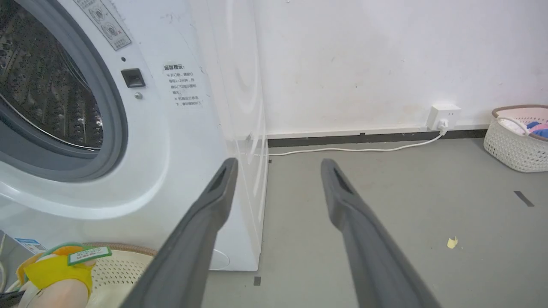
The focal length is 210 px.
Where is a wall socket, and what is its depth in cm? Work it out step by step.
Pixel: (446, 111)
Edges: (428, 116), (459, 116)
Size in the image = 459 - 428 = 31 px
Actual size ~ 11.2 cm
Depth = focal length * actual size / size in the image = 210 * 11.2 / 31 = 75.9 cm
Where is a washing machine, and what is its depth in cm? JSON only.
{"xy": [132, 91], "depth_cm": 26.0}
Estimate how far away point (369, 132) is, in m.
0.840
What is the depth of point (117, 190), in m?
0.371
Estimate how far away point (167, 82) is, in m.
0.229
